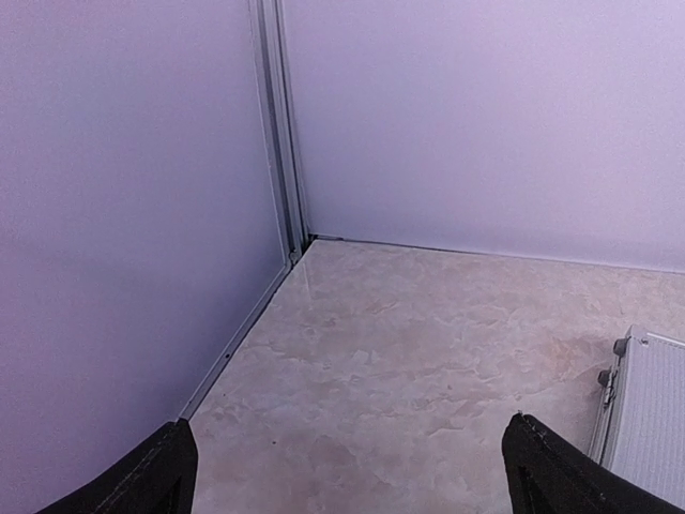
Of the surface at x=113, y=341 and the surface at x=323, y=79, the one farther from the camera is the surface at x=323, y=79.
The range from the camera to the surface at x=498, y=202 is 44.3 cm.
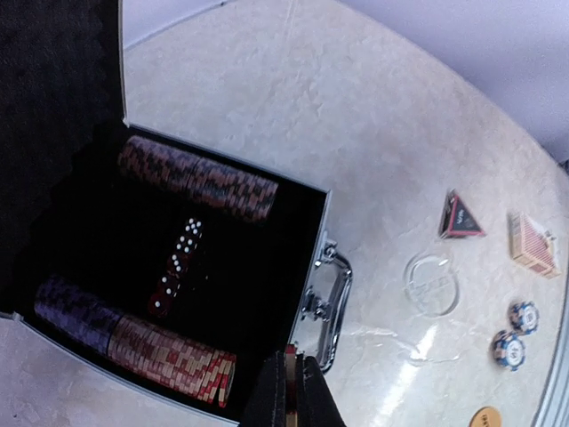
Of the surface at x=535, y=190 and the surface at x=404, y=193, the one farther from the camera is the surface at x=535, y=190.
The range from the camera to the surface at x=225, y=163 is 26.3 cm.
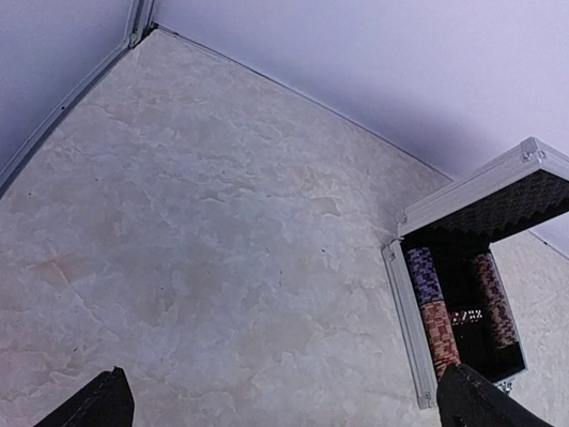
Of the surface at x=16, y=248 and the surface at x=498, y=21, the one farther from the camera is the surface at x=498, y=21.
The range from the camera to the surface at x=503, y=374 is 41.1 cm.
